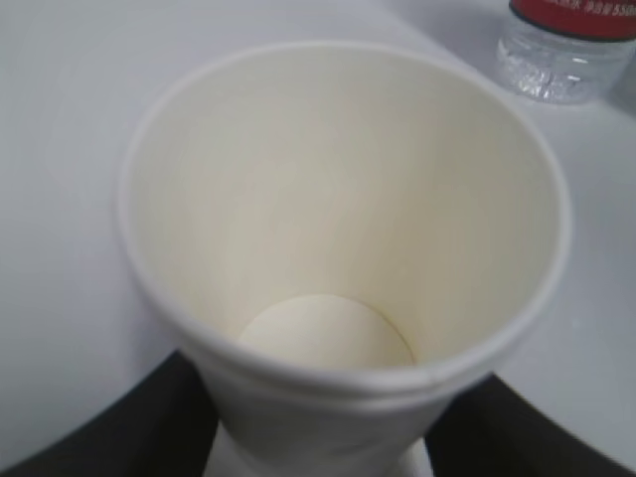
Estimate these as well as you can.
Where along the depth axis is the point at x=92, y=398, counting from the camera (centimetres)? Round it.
The camera is 13 centimetres from the point at x=92, y=398.

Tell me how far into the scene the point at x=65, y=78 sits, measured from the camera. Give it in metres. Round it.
Maybe 0.24 metres.

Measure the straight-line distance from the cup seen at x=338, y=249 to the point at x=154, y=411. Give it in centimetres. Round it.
It comes to 7 centimetres.

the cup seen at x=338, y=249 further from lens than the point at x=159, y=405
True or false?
true

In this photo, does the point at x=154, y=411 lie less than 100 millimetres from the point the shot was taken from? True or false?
true

